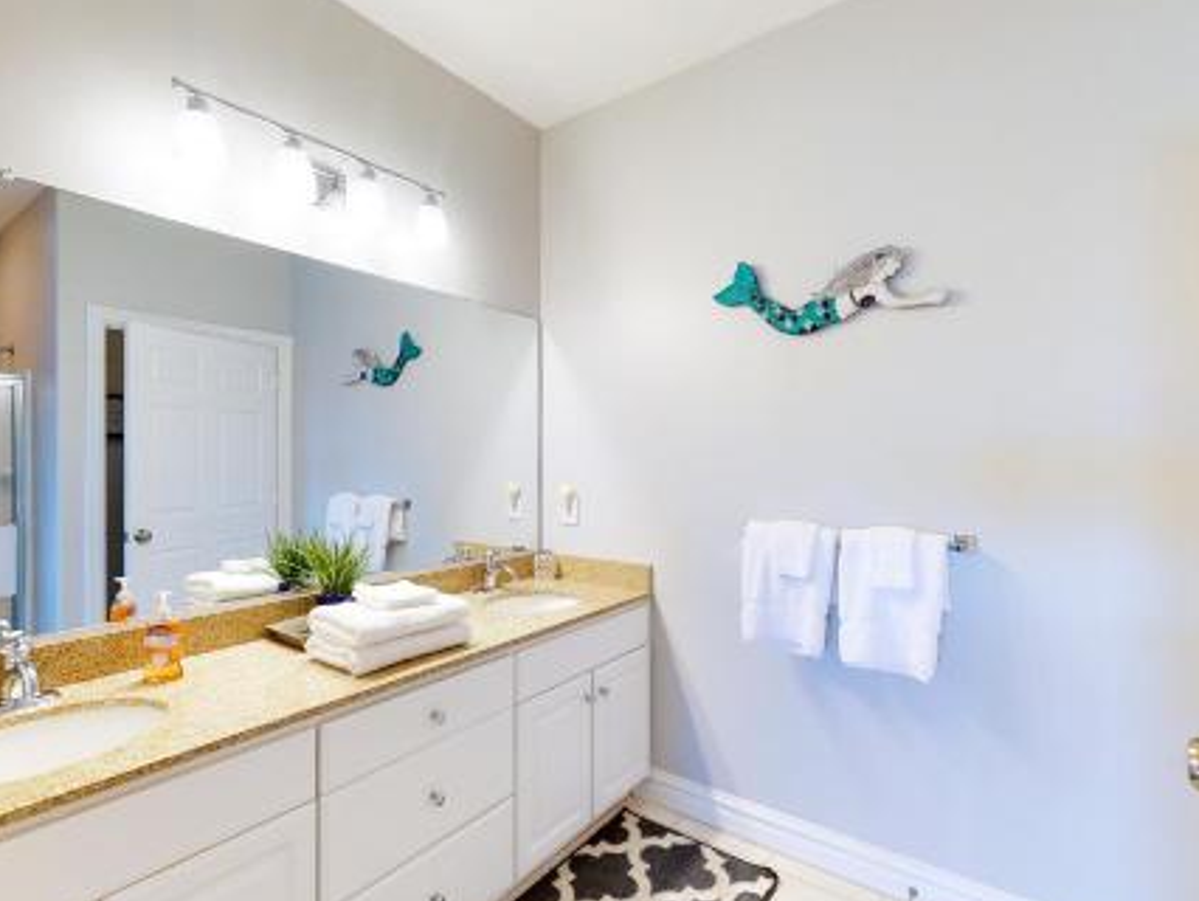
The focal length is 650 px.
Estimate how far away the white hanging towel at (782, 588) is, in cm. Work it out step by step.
Opposite edges: (794, 520), (794, 654)
Real size: about 39.4 cm
Size in pixels = 654 - 520 = 134 px
Depth = focal length * real size / size in pixels = 650 * 39.4 / 134 = 191.1 cm
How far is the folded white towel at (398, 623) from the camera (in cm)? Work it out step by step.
Opposite edges: (309, 627), (470, 614)
Real size: about 37.7 cm
Size in pixels = sqrt((470 - 309)^2 + (627 - 614)^2) = 162 px
Depth = focal length * real size / size in pixels = 650 * 37.7 / 162 = 151.3 cm
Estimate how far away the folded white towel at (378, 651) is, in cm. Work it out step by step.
Opposite edges: (305, 650), (470, 639)
Real size: about 38.6 cm
Size in pixels = sqrt((470 - 305)^2 + (650 - 639)^2) = 165 px
Depth = focal length * real size / size in pixels = 650 * 38.6 / 165 = 152.1 cm
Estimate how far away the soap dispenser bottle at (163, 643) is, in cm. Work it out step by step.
Opposite edges: (163, 591), (163, 684)
Real size: about 20.0 cm
Size in pixels = 684 - 591 = 93 px
Depth = focal length * real size / size in pixels = 650 * 20.0 / 93 = 139.8 cm
